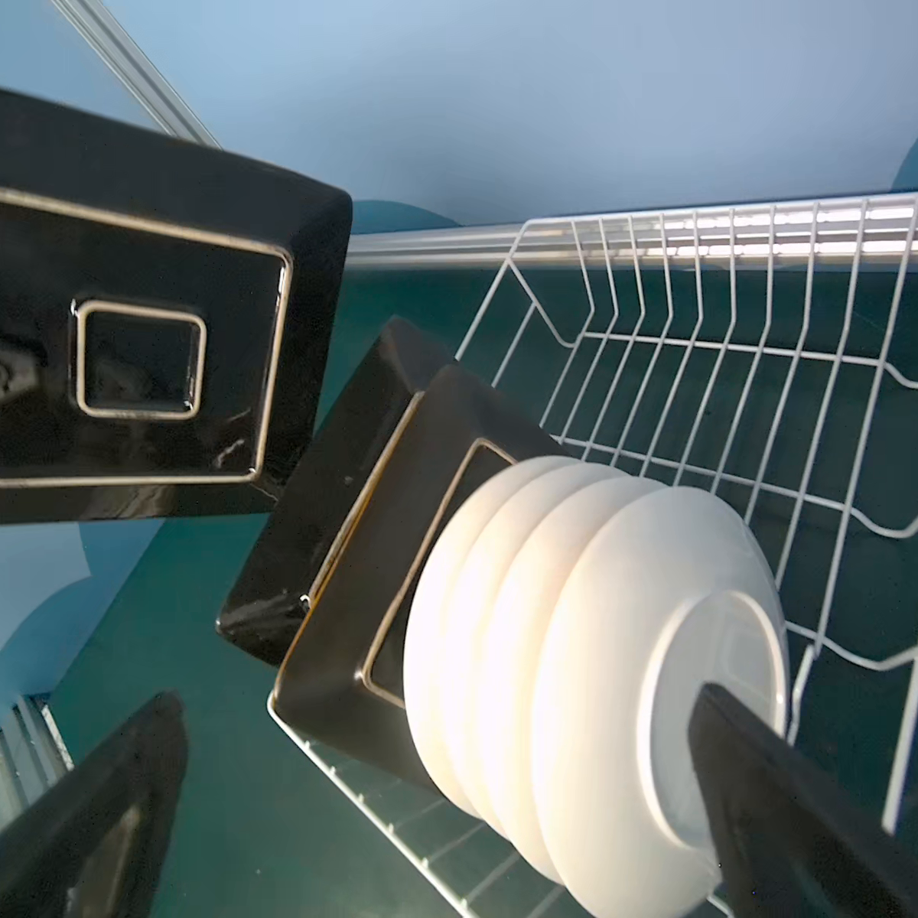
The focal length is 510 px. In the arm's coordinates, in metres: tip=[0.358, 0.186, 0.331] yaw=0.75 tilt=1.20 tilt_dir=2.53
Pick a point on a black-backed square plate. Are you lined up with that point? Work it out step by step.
Black-backed square plate: pixel (128, 250)
Going straight down, the gripper lands at: (632, 811)
Offset right in the picture ≈ -0.155 m
Offset up in the picture ≈ 0.210 m
Picture right, in the arm's axes = (cos(yaw), sin(yaw)) = (cos(0.75), sin(0.75)) = (0.732, 0.682)
Picture up, in the arm's axes = (-sin(yaw), cos(yaw)) = (-0.682, 0.732)
Move = offset right × picture right + offset up × picture up = -0.155 × (0.732, 0.682) + 0.210 × (-0.682, 0.732) = (-0.257, 0.048) m
New position = tip + move = (0.358, 0.186) + (-0.257, 0.048) = (0.101, 0.234) m
Distance to move = √((-0.257)² + 0.048²) = 0.261 m
Lined up (within 0.02 m)? 0.261 ≥ 0.02, so no
